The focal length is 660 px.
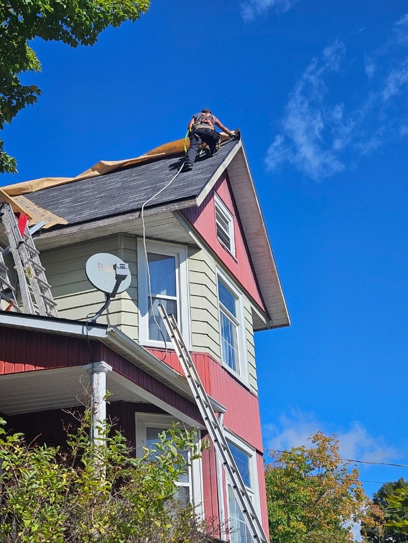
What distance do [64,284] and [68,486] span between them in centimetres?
579

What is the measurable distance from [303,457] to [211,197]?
21433 mm

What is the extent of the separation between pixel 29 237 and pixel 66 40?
4595mm

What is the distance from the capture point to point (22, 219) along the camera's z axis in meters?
10.9

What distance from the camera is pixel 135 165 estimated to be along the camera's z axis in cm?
1462

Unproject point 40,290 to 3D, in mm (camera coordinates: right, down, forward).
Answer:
(-2375, 274, 9500)

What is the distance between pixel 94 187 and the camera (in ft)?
45.0

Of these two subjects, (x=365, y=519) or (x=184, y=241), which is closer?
(x=184, y=241)

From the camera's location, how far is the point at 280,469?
1227 inches

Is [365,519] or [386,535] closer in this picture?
[365,519]

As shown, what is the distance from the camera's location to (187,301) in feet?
36.1

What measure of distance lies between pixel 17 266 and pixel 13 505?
5132mm

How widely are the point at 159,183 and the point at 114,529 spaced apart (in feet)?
25.9

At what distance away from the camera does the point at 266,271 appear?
1520 cm

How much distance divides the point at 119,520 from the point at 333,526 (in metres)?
27.5

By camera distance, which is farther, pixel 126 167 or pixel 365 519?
pixel 365 519

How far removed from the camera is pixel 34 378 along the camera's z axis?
776 cm

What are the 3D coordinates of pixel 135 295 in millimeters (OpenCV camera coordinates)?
(-1101, 386, 10578)

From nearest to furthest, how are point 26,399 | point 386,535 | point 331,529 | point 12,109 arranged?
1. point 26,399
2. point 12,109
3. point 331,529
4. point 386,535

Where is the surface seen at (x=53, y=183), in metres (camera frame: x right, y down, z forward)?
(-3.49, -2.04, 15.19)

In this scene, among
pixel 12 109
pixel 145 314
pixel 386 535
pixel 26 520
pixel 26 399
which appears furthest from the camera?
pixel 386 535

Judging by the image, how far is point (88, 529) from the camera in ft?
16.5

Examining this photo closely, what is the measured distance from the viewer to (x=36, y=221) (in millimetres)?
11055
